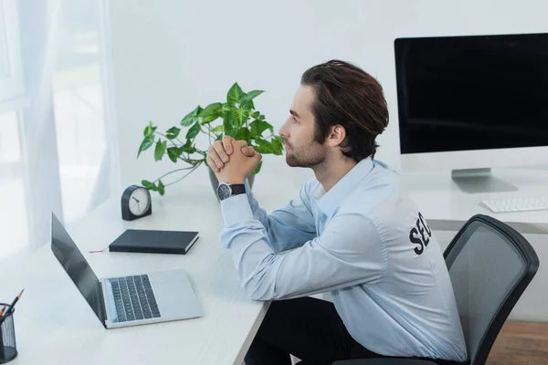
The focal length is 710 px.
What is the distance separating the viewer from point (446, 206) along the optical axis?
2.24m

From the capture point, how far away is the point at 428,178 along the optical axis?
2.63m

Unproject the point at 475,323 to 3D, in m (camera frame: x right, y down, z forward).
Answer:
(0.43, 0.30, 1.51)

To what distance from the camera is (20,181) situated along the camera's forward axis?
266cm

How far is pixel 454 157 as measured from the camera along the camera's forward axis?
2.38 meters

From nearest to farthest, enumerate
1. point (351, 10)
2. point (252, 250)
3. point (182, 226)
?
point (252, 250) → point (182, 226) → point (351, 10)

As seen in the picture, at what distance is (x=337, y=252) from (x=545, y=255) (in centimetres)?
173

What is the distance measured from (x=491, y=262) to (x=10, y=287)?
41.6 inches

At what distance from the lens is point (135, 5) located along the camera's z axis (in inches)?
115

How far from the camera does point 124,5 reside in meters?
2.93

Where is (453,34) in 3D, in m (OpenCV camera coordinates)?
(0.68, -0.57, 2.72)

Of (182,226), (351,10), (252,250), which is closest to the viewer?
(252,250)

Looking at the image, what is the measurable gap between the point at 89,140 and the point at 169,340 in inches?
72.9

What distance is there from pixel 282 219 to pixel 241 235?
37 centimetres

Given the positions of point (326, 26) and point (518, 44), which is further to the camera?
point (326, 26)

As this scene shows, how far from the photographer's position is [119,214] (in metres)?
2.18

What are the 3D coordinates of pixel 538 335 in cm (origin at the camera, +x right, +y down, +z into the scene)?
(106, 61, 286)

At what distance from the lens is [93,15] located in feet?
9.72

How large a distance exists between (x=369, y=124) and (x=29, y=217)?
1606 millimetres

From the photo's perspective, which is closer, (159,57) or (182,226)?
(182,226)

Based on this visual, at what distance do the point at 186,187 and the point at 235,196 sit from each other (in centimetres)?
91

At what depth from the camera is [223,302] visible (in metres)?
1.50

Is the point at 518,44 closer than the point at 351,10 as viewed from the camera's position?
Yes
